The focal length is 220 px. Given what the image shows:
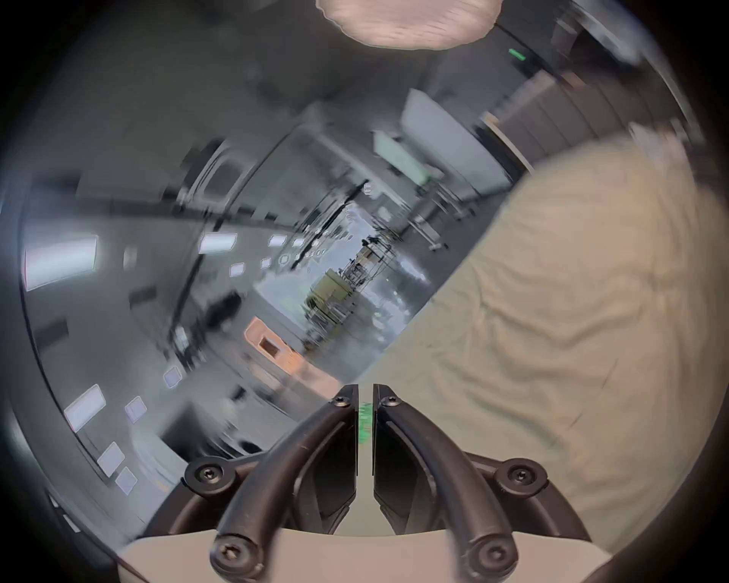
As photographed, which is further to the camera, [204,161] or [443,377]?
[204,161]

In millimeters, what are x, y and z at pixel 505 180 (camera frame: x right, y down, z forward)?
(1836, -1463, 2178)

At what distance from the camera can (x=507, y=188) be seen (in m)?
2.050

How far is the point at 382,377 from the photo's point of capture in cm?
82.5

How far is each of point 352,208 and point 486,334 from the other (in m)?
6.709

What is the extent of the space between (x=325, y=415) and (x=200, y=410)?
7.462m

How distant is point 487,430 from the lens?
0.301 meters

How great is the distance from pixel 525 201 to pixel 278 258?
7368 millimetres

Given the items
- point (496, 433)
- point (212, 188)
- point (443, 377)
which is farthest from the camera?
point (212, 188)

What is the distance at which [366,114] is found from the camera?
479.1 centimetres

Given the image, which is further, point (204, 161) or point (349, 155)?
point (349, 155)

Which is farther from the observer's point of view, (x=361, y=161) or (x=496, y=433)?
(x=361, y=161)

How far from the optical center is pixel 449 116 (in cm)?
189.1

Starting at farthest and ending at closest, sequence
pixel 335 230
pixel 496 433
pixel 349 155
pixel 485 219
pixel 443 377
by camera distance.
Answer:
1. pixel 335 230
2. pixel 349 155
3. pixel 485 219
4. pixel 443 377
5. pixel 496 433

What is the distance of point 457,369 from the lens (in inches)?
19.52

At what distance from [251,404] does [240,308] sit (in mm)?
5726

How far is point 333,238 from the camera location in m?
6.791

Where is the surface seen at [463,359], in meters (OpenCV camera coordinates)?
(0.253, 0.173, 0.503)

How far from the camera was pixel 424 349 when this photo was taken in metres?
0.701

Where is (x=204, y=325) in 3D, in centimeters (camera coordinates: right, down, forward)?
(-503.0, 105.4, 556.2)

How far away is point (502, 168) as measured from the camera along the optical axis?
6.666ft

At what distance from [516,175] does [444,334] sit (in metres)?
2.623

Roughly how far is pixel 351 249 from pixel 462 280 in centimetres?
626.6
